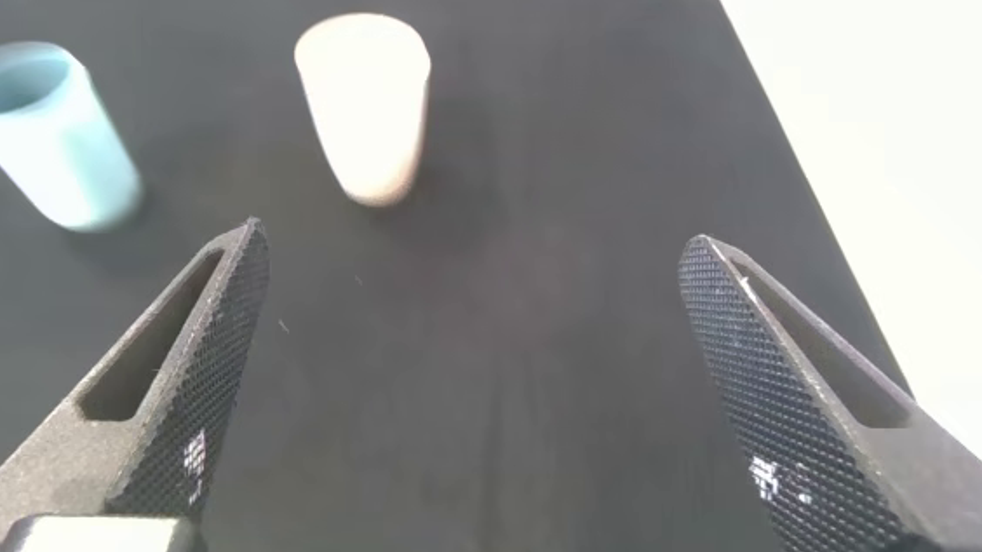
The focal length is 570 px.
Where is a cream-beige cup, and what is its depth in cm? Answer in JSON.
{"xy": [364, 105], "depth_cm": 33.9}
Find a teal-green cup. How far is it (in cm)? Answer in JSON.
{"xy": [42, 133], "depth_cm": 32.9}
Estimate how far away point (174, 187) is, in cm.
42.4
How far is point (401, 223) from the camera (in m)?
0.41
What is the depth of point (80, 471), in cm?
7.4
